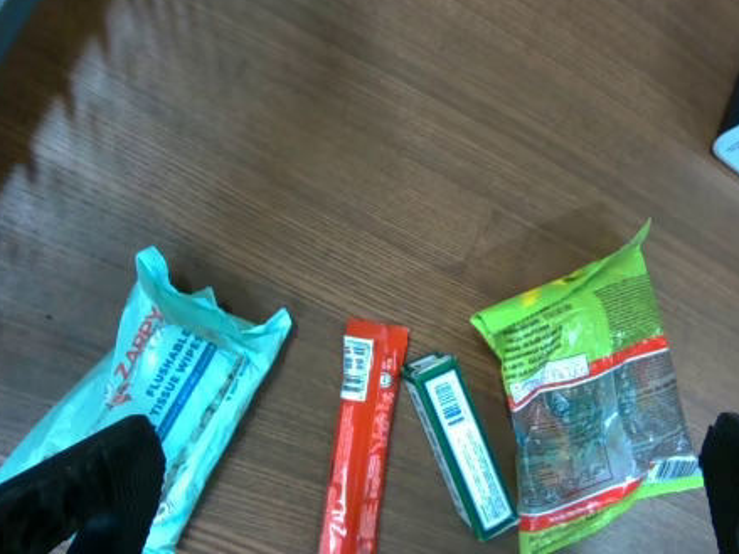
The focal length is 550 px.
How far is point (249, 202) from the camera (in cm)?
28.9
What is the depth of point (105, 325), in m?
0.26
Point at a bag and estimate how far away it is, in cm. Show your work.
Position in the image: (574, 335)
Edge pixels: (561, 278), (613, 518)
Span in the image = √((613 - 561)² + (518 - 278)²) = 246 px
Physical span ≈ 14.3 cm
Depth = focal length × physical span / span in the image = 550 × 14.3 / 246 = 32.0 cm
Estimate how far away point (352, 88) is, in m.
0.32
